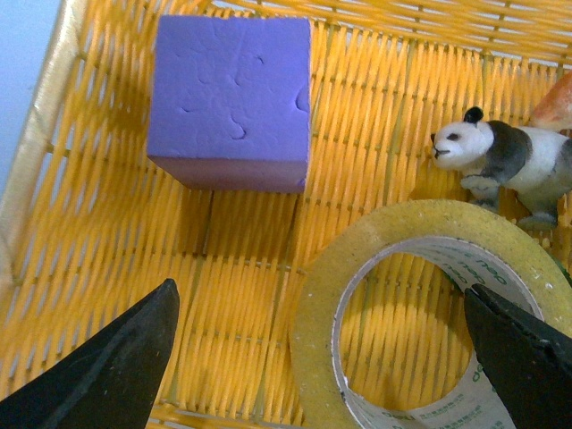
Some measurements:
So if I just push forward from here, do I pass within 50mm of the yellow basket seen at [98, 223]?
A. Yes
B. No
B

